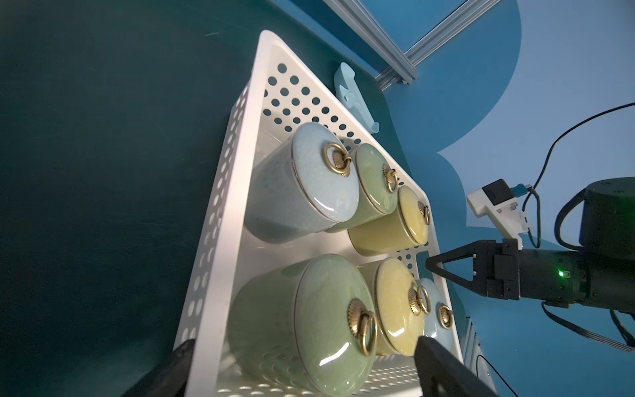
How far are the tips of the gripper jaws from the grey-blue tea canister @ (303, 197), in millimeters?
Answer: 82mm
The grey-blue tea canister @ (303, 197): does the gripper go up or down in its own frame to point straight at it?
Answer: Up
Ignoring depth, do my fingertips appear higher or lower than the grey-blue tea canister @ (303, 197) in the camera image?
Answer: Lower
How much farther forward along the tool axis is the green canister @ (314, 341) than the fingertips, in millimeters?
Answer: 14mm
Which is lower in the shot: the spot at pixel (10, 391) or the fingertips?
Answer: The spot at pixel (10, 391)
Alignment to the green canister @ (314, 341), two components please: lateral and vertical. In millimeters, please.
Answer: Right by 0mm, down by 20mm
